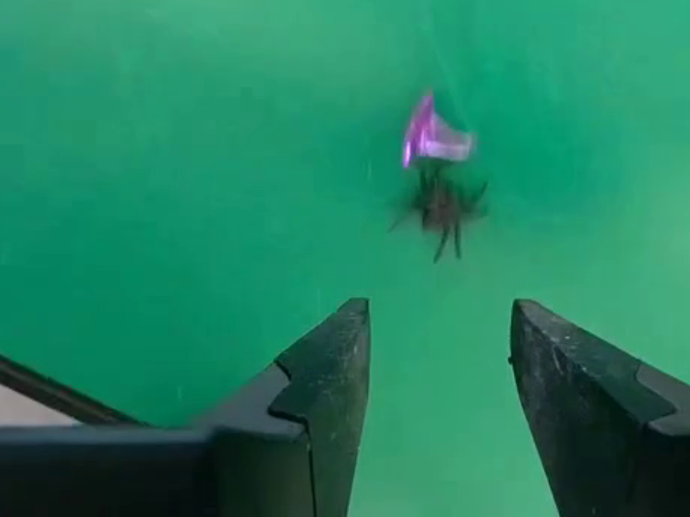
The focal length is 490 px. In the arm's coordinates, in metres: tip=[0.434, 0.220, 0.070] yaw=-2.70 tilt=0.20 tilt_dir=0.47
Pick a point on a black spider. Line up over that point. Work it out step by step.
Black spider: pixel (444, 205)
Spot straight below the gripper: (475, 234)
Offset right in the picture ~ -0.011 m
Offset up in the picture ~ 0.011 m
Picture right, in the arm's axes = (cos(yaw), sin(yaw)) = (cos(-2.70), sin(-2.70)) = (-0.904, -0.427)
Picture up, in the arm's axes = (-sin(yaw), cos(yaw)) = (0.427, -0.904)
Move = offset right * picture right + offset up * picture up = -0.011 * (-0.904, -0.427) + 0.011 * (0.427, -0.904) = (0.015, -0.005) m
Goal = tip + move = (0.434, 0.220) + (0.015, -0.005) = (0.449, 0.215) m
Length of the move = sqrt(0.015**2 + (-0.005)**2) = 0.016 m
Lined up before the move (within 0.02 m)? 0.016 < 0.02, so yes
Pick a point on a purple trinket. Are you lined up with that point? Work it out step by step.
Purple trinket: pixel (432, 133)
Spot straight below the gripper: (475, 234)
Offset right in the picture ~ -0.015 m
Offset up in the picture ~ 0.034 m
Picture right, in the arm's axes = (cos(yaw), sin(yaw)) = (cos(-2.70), sin(-2.70)) = (-0.904, -0.427)
Picture up, in the arm's axes = (-sin(yaw), cos(yaw)) = (0.427, -0.904)
Move = offset right * picture right + offset up * picture up = -0.015 * (-0.904, -0.427) + 0.034 * (0.427, -0.904) = (0.028, -0.024) m
Goal = tip + move = (0.434, 0.220) + (0.028, -0.024) = (0.462, 0.196) m
Length of the move = sqrt(0.028**2 + (-0.024)**2) = 0.037 m
Lined up (within 0.02 m)? 0.037 >= 0.02, so no
